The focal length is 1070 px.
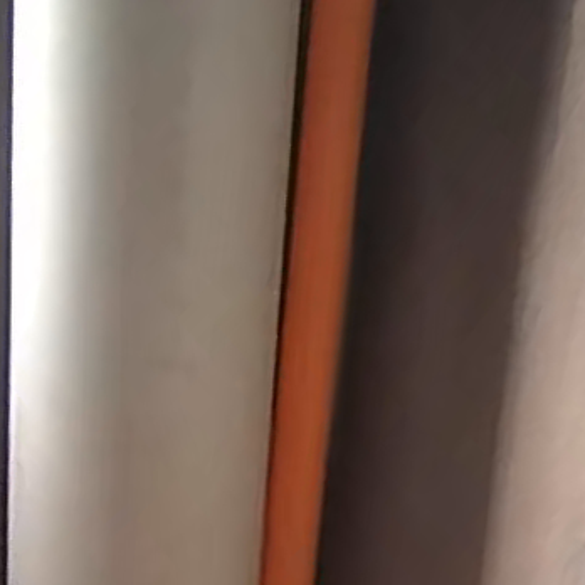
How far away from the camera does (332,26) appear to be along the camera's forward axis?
16.79 inches

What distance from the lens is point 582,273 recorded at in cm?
37.0

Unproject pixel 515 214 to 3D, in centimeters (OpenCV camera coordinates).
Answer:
(8.5, -3.0, 40.9)

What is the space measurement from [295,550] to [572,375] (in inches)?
6.60

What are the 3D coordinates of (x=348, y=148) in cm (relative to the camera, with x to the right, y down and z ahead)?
(2.3, -6.0, 44.4)

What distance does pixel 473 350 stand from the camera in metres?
0.44

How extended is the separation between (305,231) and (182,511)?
124mm

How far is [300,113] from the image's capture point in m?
0.44

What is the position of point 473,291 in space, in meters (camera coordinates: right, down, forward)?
(0.073, -0.001, 0.436)

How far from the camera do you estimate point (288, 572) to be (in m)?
0.49

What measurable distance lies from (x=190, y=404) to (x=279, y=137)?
0.377 ft

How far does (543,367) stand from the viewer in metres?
0.39

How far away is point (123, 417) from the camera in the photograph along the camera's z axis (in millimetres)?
411

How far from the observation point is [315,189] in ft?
1.46

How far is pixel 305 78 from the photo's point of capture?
439 mm

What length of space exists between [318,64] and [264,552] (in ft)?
0.69

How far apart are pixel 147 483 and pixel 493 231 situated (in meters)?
0.17
